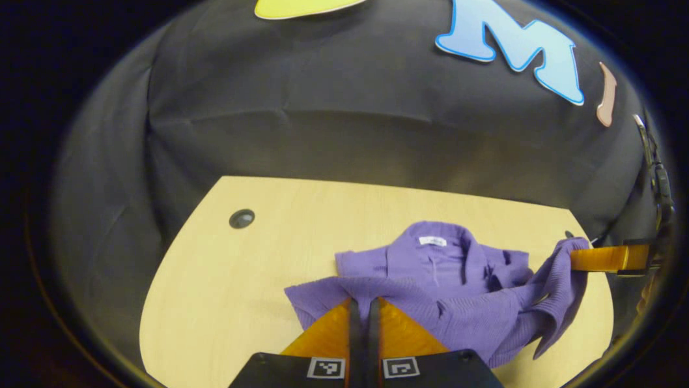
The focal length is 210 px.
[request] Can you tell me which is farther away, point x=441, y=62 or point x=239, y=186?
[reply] point x=239, y=186
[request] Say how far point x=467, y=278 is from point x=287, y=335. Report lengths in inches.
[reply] 12.0 inches
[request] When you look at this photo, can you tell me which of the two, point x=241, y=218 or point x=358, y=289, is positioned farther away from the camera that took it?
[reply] point x=241, y=218
